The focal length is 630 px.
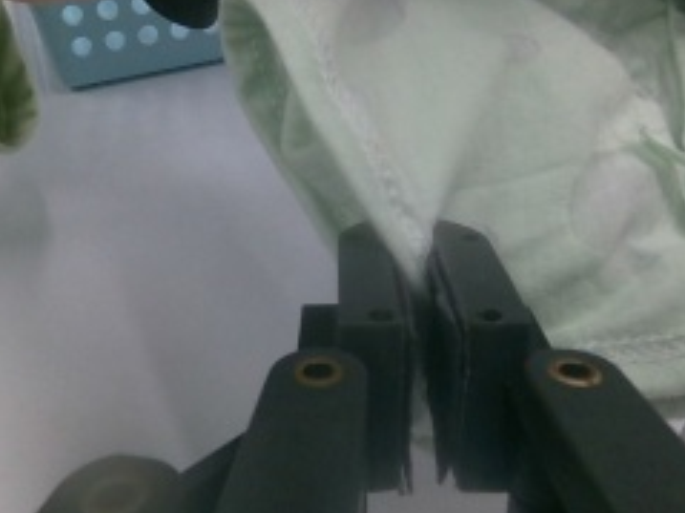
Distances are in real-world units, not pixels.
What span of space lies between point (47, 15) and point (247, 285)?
150 millimetres

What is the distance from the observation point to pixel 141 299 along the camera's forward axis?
0.221 meters

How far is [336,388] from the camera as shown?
6.7 centimetres

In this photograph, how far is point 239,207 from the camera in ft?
0.824

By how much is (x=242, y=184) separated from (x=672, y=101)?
0.171 m

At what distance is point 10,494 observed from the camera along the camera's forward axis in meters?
0.177

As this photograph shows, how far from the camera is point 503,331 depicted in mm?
75

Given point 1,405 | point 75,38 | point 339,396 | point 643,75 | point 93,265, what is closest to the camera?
point 339,396

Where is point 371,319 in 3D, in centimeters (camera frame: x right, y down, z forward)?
(0.4, 0.8, 7.9)

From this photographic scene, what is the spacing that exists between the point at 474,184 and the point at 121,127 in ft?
0.687

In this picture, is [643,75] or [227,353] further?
[227,353]

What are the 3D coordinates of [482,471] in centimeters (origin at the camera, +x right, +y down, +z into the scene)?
(1.8, 2.7, 8.0)

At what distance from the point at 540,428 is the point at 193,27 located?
0.492 ft

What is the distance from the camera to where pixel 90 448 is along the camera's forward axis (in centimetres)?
18.6

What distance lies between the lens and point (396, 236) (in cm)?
9.8

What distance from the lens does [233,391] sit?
19.9cm
